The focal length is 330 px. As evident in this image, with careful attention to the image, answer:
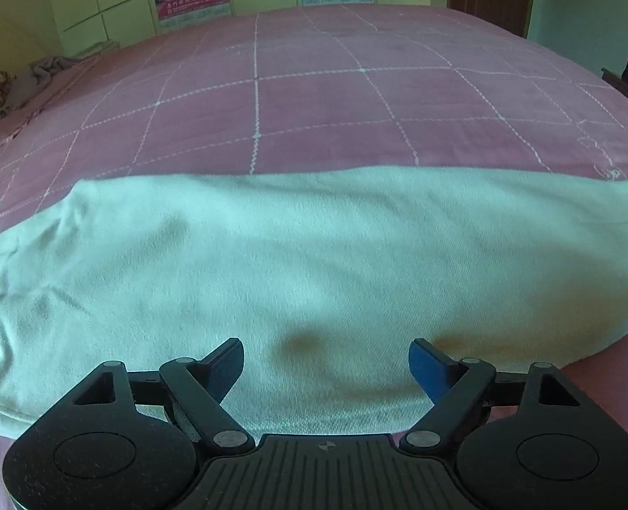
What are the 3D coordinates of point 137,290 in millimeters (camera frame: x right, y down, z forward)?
(-126, 24, 211)

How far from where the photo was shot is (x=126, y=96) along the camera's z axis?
1.559 feet

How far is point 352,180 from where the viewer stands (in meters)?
0.257

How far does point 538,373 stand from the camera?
0.255ft

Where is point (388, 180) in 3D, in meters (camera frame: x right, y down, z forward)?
(0.060, -0.060, 0.257)

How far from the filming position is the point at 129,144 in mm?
365

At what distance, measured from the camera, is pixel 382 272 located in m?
0.206

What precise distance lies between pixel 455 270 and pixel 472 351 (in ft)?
0.190

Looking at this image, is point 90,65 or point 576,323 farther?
point 90,65

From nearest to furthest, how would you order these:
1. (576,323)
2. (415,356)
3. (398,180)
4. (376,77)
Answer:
(415,356), (576,323), (398,180), (376,77)

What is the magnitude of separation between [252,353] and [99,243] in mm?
174

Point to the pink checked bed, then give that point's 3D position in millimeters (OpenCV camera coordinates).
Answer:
[327,107], at (15, -176, 365)

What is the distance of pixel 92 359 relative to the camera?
0.587 ft

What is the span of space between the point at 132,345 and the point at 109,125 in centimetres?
39.7

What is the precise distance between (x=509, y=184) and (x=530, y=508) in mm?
278

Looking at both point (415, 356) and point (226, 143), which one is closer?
point (415, 356)

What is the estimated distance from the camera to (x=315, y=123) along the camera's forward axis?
34.3cm

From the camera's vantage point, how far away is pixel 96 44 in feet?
3.844
